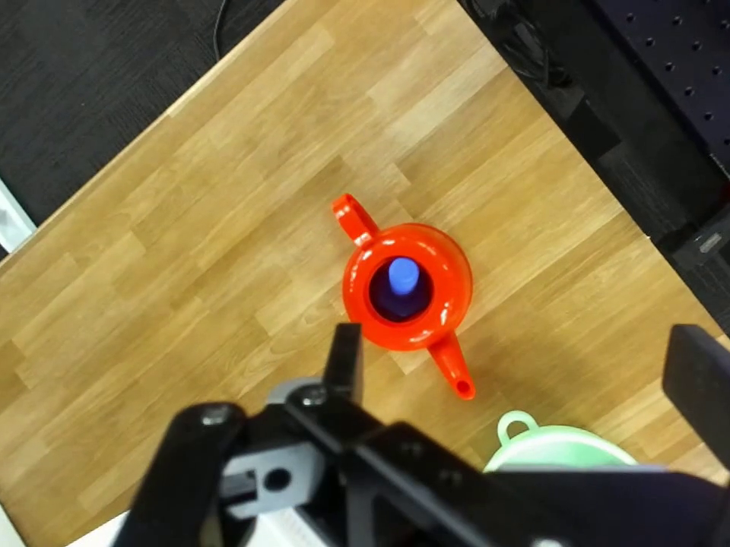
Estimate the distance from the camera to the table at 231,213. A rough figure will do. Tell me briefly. The camera is 552 mm from the table at 231,213.
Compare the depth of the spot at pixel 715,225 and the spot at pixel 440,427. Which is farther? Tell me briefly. The spot at pixel 440,427 is further away.
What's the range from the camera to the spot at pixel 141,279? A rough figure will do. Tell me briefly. About 579 mm from the camera.
